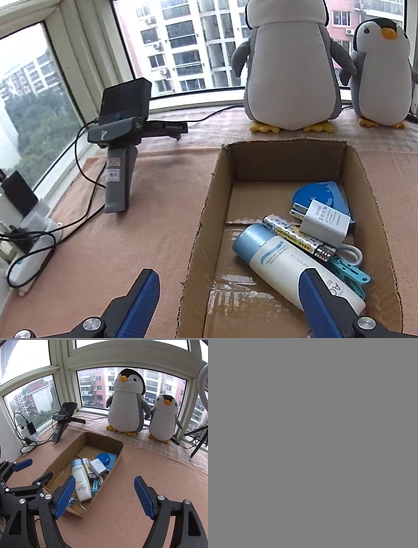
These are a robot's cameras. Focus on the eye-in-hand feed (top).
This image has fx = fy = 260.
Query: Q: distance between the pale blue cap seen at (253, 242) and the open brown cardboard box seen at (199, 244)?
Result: They're about 5.6cm apart.
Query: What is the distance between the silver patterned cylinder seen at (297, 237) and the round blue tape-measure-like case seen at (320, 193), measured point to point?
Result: 7.5cm
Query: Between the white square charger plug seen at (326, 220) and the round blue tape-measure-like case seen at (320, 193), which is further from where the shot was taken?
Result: I'd go with the round blue tape-measure-like case.
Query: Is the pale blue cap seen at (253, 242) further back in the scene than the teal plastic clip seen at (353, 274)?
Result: Yep.
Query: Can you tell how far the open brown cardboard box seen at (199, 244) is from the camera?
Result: It's 23.0cm away.
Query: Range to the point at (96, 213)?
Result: Its depth is about 37.9cm.
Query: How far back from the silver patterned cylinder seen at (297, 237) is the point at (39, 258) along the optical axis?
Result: Roughly 7.1cm farther from the camera.
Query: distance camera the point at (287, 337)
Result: Roughly 18.5cm.
